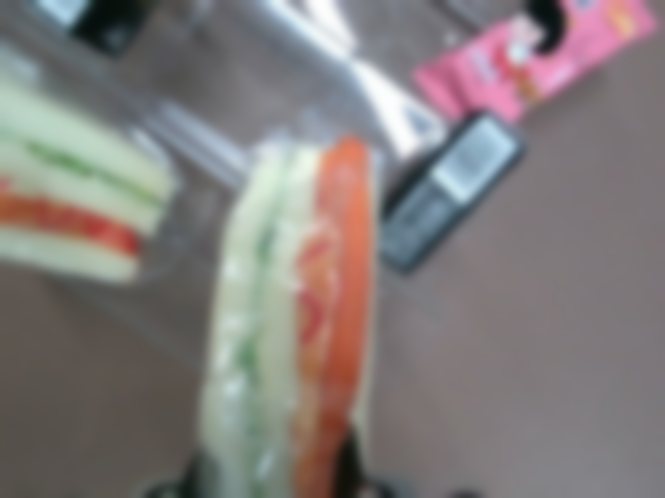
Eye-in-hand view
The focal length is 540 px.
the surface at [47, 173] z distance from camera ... 7 inches
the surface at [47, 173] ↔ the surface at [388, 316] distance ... 10 inches
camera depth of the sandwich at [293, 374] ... 5 inches
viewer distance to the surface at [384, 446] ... 15 inches
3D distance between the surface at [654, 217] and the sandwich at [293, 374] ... 13 inches
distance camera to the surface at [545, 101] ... 14 inches
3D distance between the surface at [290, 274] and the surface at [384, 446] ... 11 inches
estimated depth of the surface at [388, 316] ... 15 inches
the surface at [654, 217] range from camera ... 15 inches
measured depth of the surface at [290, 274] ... 6 inches
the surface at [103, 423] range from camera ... 15 inches
